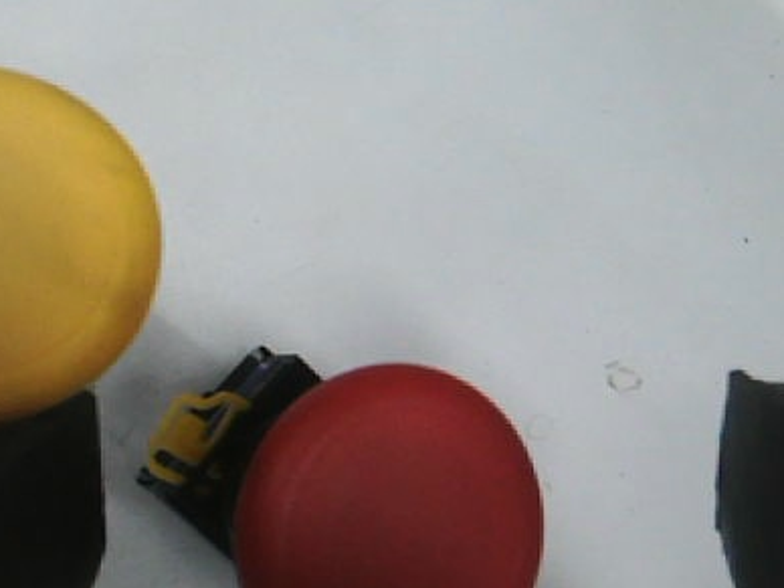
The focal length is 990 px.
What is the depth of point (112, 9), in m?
0.188
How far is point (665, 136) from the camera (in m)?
0.232
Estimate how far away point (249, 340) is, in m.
0.188
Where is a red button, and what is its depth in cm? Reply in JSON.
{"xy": [388, 542], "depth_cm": 11.5}
